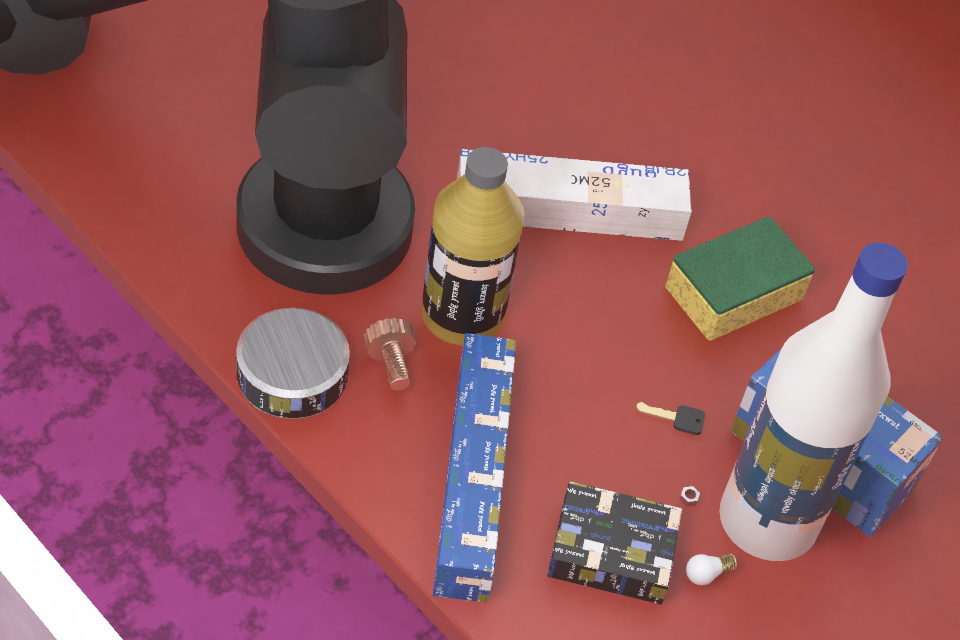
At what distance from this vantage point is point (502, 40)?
5.316ft

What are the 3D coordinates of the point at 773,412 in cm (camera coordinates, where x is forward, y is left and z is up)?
(120.2, -19.8, -6.2)

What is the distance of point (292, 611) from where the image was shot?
2041 mm

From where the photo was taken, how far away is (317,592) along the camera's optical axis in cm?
205.9

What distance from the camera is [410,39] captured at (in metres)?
1.61

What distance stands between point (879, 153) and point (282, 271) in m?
0.55

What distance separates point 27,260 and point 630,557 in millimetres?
1278

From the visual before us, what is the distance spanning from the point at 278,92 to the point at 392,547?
336 millimetres

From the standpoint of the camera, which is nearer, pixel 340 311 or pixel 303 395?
pixel 303 395

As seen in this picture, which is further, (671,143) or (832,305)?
(671,143)

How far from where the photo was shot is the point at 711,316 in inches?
55.55

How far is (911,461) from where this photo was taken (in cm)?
128.9

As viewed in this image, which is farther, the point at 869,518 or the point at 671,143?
the point at 671,143

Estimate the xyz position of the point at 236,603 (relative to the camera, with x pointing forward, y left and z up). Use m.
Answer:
(2.040, 0.279, -0.325)

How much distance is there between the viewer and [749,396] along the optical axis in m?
1.34

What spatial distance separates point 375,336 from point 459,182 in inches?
5.52

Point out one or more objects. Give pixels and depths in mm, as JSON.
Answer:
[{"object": "bulb", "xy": [709, 567], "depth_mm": 1276}, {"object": "bottle", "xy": [814, 417], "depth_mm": 1171}]

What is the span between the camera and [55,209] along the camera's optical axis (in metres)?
1.45
